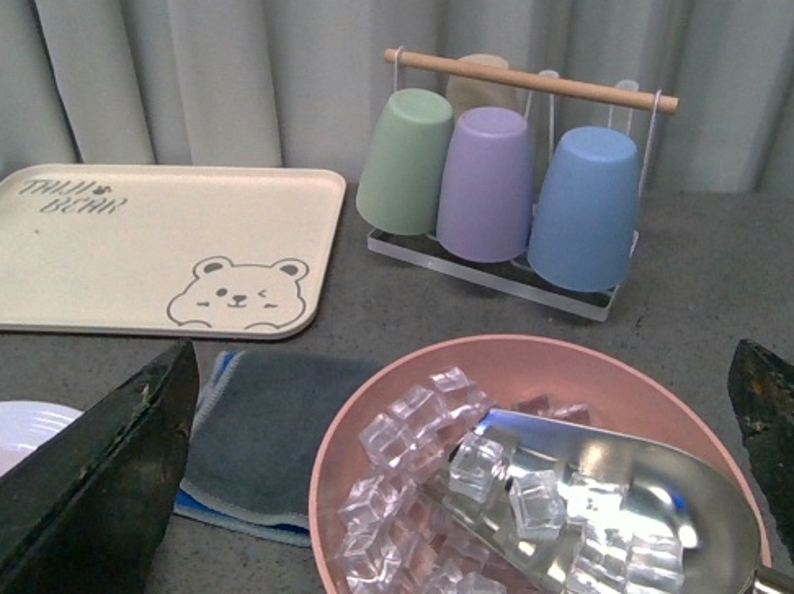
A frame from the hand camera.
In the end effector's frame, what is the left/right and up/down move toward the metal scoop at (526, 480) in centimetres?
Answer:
right: 5.5, then down: 20.0
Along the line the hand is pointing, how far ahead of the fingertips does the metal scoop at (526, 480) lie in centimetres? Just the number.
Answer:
13.0
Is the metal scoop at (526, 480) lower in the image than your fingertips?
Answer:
yes
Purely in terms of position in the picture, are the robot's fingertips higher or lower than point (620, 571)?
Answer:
higher
